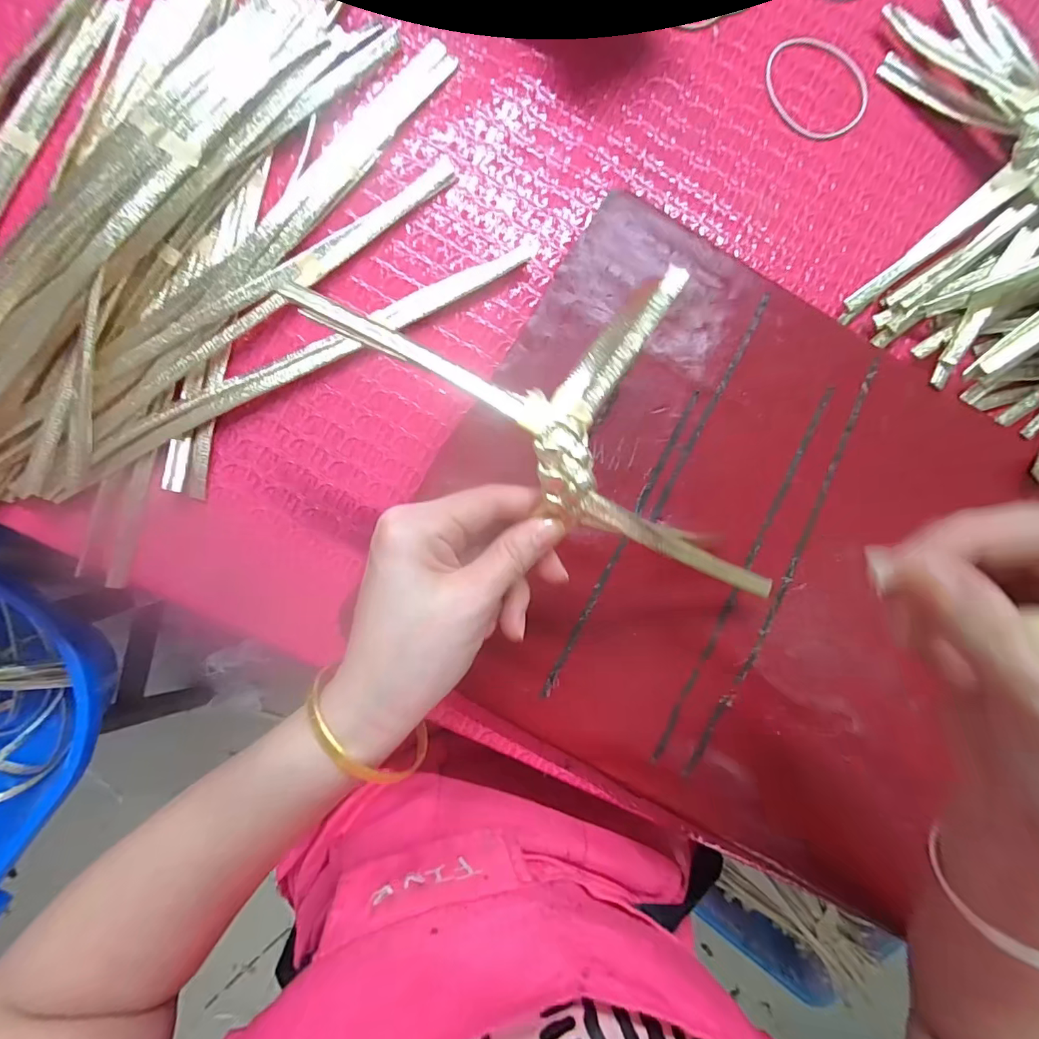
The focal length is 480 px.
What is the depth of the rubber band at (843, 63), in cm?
31.3
